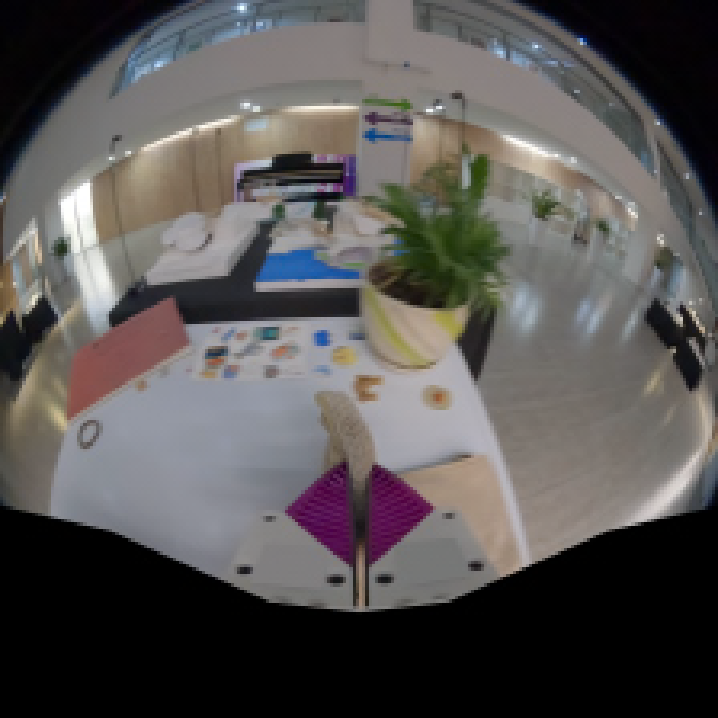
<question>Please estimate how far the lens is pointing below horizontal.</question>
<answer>about 44 deg</answer>
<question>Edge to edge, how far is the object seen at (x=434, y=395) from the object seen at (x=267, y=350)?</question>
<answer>about 20.1 cm</answer>
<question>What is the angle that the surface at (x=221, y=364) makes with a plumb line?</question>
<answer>about 89 deg</answer>
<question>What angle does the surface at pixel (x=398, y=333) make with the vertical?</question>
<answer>about 3 deg</answer>
